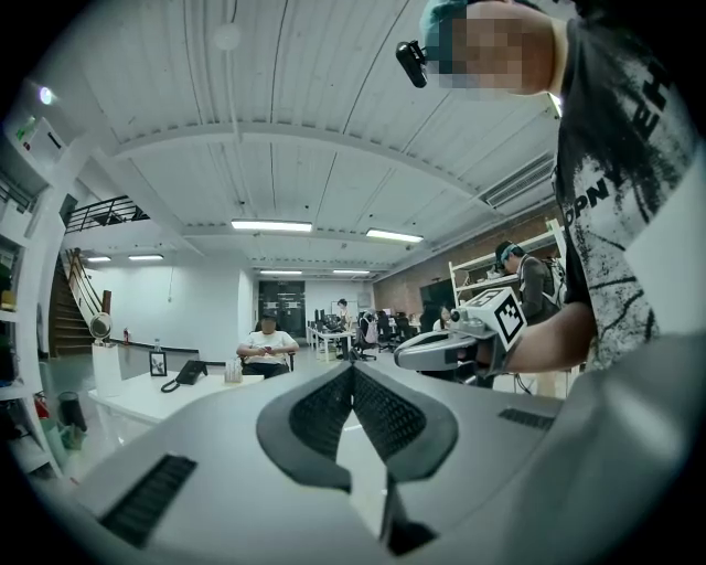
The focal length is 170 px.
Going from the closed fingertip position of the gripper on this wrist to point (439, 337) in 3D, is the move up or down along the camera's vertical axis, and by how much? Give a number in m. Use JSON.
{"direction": "down", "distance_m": 0.032}

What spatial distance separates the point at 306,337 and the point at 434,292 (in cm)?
382.9

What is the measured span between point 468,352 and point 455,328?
0.169 feet

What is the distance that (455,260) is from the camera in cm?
359.5

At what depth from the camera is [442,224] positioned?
3.236 m

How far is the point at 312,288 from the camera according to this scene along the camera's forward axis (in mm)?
5020

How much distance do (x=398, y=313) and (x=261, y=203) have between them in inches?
151.91

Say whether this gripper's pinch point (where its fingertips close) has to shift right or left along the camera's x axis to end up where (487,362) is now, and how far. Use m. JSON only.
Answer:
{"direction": "right", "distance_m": 0.167}

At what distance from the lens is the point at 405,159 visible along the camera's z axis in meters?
1.616

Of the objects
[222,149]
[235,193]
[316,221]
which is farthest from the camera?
[316,221]

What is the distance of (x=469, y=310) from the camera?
21.6cm

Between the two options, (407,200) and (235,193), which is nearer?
(235,193)

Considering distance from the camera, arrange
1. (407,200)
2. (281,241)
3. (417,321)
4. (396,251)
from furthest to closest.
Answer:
1. (396,251)
2. (417,321)
3. (281,241)
4. (407,200)

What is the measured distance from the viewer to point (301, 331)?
4816 mm

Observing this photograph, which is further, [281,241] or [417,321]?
[417,321]

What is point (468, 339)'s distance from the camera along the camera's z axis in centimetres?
18.3

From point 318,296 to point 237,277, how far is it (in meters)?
2.313

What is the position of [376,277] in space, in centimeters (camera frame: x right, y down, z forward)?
(85.2, -11.9, 569.9)

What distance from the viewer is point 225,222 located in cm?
255.7

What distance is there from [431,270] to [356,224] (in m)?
2.455

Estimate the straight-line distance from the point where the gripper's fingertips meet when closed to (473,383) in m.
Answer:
0.191

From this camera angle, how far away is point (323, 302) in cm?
496.7

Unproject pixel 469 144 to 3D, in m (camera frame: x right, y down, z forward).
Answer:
(1.379, -1.615, 1.373)

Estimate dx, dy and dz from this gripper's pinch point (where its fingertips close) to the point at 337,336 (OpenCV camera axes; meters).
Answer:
(-0.309, 1.047, 3.098)

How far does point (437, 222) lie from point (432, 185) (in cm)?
118.0

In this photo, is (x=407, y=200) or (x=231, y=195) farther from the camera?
(x=407, y=200)

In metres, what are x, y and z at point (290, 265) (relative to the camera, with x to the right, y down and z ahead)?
(-1.868, -0.474, 4.867)
